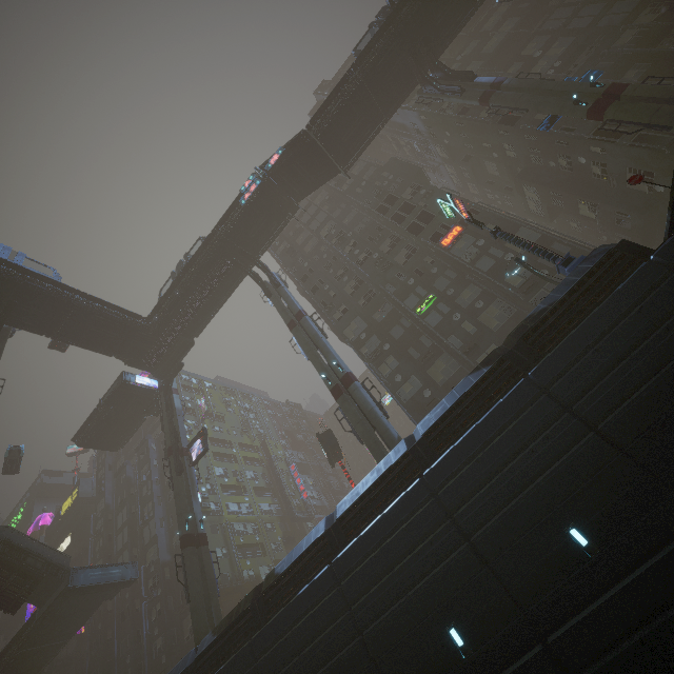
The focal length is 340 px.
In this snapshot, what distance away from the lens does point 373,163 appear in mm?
43688

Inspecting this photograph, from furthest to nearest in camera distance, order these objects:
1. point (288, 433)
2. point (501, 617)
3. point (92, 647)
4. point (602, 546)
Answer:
1. point (288, 433)
2. point (92, 647)
3. point (501, 617)
4. point (602, 546)

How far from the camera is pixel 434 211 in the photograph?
34.9m

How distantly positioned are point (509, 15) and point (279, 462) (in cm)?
7074

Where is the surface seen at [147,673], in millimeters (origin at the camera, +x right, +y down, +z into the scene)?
(-19615, 34914, 34969)

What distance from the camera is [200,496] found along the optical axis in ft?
141

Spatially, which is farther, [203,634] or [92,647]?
[92,647]

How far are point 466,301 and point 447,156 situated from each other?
85.0ft

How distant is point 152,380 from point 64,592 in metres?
20.3

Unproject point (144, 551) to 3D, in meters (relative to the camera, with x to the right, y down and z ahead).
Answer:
(-23.22, 25.89, 40.72)

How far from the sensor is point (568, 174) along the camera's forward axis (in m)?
30.3

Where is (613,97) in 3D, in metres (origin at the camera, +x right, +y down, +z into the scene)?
(16.68, -14.45, 20.33)

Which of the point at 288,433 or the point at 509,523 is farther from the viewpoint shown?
the point at 288,433

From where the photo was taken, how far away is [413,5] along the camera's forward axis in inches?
1083

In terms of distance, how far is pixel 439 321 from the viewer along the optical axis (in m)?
28.0

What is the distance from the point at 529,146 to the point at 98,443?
186ft

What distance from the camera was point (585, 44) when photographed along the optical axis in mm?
31656

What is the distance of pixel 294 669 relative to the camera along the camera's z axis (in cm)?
1460

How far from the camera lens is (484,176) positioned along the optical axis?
144 ft

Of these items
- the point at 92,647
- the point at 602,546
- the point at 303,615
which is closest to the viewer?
the point at 602,546

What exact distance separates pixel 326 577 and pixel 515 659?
7620 millimetres

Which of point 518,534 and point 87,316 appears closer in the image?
point 518,534

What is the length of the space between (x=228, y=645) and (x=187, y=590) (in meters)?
8.50
